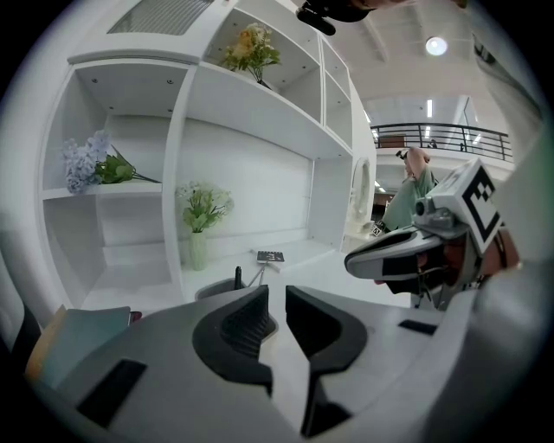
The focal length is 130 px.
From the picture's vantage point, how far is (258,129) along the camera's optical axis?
0.432 metres

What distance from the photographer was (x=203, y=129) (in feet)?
1.209

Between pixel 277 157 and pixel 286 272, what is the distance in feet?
1.684

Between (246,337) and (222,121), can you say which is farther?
(222,121)

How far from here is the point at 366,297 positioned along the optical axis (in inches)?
12.12

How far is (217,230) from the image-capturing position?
480 mm

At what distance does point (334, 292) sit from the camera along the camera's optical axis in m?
0.340

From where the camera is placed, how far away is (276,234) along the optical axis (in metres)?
0.655

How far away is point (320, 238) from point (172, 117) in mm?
797

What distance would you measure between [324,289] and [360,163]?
4.804ft

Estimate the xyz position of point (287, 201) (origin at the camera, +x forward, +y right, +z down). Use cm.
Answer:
(68.8, 6.1, -11.1)

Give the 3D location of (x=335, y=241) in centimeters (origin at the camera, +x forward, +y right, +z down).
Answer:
(68.0, 32.6, 11.0)

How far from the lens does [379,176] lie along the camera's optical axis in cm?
375.3

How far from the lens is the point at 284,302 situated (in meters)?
0.296

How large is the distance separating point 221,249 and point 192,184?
276 millimetres

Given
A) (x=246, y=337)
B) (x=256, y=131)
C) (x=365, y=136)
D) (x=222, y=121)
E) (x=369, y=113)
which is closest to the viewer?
(x=246, y=337)

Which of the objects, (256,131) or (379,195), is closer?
(256,131)

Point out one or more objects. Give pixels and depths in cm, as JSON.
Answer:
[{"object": "pen holder", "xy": [215, 290], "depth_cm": 20.3}]
